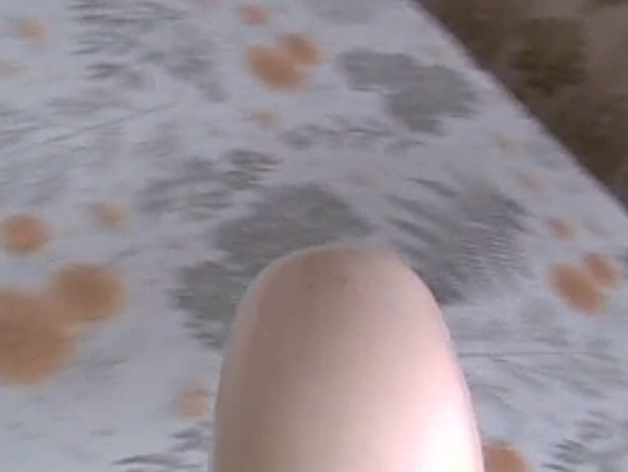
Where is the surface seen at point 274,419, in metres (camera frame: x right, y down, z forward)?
(-0.003, 0.014, 0.071)

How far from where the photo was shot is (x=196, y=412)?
0.403 m

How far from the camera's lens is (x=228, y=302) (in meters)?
0.455

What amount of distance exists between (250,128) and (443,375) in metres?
0.486

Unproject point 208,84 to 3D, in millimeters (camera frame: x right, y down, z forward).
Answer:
(-62, -89, 564)

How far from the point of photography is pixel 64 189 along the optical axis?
0.451 metres

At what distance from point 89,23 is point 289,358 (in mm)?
508

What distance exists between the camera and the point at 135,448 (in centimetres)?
37.7

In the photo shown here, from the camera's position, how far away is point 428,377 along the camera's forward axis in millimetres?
76

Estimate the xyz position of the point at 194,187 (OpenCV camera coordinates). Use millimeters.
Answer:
(-62, -25, 498)

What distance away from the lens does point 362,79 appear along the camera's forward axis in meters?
0.656

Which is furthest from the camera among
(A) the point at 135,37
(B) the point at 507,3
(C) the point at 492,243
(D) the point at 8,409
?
(B) the point at 507,3

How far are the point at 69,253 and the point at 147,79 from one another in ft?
0.484

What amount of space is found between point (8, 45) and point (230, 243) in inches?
6.19

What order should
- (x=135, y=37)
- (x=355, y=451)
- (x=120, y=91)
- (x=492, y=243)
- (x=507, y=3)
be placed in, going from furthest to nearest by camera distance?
(x=507, y=3), (x=492, y=243), (x=135, y=37), (x=120, y=91), (x=355, y=451)

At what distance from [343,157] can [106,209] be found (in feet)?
0.573

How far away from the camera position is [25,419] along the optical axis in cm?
36.2

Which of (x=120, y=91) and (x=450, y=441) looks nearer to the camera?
(x=450, y=441)

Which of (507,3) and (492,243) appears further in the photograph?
(507,3)

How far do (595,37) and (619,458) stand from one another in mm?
377

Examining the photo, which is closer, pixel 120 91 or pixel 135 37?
pixel 120 91

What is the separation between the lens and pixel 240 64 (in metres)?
0.594

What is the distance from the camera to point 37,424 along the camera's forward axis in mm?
363
